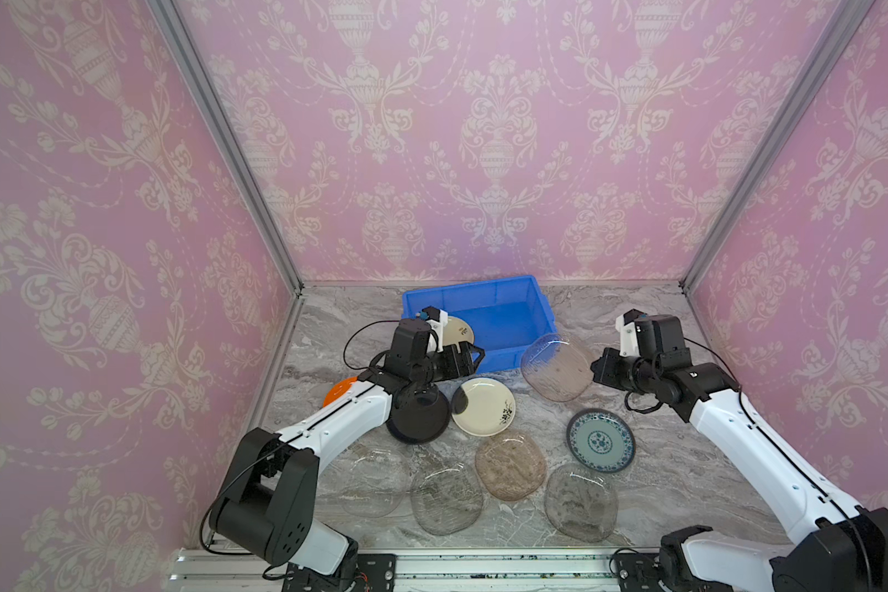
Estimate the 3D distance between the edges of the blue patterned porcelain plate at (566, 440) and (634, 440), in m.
0.151
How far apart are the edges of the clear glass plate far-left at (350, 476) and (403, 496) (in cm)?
12.3
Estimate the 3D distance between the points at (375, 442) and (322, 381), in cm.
22.5
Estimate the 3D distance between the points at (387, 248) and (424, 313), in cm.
44.4
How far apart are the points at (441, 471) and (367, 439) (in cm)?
18.6
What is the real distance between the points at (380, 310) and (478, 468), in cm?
53.4
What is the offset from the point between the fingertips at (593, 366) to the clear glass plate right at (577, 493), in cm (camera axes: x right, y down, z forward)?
-2.8, 26.6, 1.8
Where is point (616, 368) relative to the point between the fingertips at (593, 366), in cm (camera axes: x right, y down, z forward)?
1.0, -0.8, -10.7
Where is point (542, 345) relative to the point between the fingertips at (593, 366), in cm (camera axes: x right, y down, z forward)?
-9.5, -4.0, 3.9
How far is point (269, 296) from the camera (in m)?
1.148
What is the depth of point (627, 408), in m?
0.710
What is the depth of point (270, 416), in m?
0.972
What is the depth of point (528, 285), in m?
1.138
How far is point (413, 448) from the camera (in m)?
0.914
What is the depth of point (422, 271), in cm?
124.7
